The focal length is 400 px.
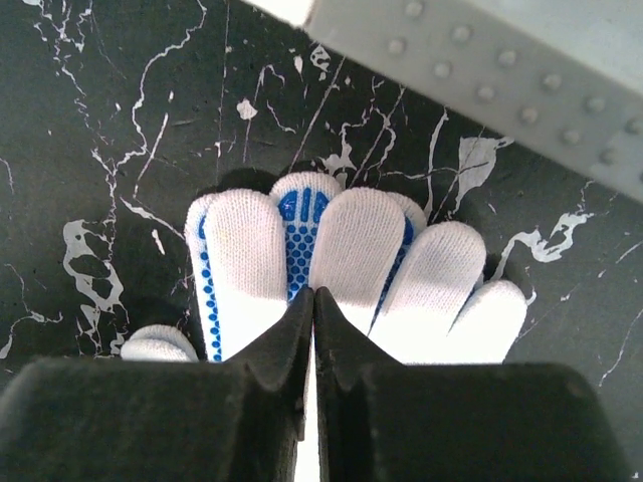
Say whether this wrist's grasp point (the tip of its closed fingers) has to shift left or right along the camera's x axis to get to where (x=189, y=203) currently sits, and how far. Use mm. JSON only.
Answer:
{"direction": "left", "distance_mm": 48}

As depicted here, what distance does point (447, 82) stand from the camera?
0.161 ft

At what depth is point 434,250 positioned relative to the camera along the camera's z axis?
0.132 m

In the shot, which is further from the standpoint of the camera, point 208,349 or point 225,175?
point 208,349

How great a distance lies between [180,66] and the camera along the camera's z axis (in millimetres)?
130

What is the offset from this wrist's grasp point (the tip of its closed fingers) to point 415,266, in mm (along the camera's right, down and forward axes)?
(34, -12, -14)

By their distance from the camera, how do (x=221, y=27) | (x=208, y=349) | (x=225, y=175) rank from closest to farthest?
(x=221, y=27), (x=225, y=175), (x=208, y=349)

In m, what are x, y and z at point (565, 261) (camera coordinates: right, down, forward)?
(0.091, 0.006, 0.146)

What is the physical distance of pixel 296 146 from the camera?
13.7cm

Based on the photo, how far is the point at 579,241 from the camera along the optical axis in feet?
0.466

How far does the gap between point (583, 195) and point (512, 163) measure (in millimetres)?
28

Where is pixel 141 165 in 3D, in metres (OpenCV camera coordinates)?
(-0.067, -0.030, 0.146)

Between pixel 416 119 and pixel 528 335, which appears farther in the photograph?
pixel 528 335

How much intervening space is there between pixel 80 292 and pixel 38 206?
1.60 inches

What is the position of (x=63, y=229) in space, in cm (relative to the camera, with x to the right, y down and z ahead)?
(-10.6, -0.7, 16.0)

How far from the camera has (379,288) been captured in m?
0.140

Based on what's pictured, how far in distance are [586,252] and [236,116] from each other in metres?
0.135

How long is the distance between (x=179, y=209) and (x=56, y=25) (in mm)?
71

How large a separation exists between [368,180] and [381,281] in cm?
3.6

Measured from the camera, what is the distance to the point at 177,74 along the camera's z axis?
131mm

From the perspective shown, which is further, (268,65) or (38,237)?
(38,237)

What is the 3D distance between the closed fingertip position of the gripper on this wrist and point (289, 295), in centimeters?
1.3

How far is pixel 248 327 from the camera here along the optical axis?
15.4 cm

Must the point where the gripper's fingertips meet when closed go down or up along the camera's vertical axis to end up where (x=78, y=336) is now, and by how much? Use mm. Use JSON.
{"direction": "down", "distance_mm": 24}

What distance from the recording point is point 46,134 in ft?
0.472

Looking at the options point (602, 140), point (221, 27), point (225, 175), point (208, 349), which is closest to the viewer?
point (602, 140)

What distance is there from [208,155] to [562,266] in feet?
0.451
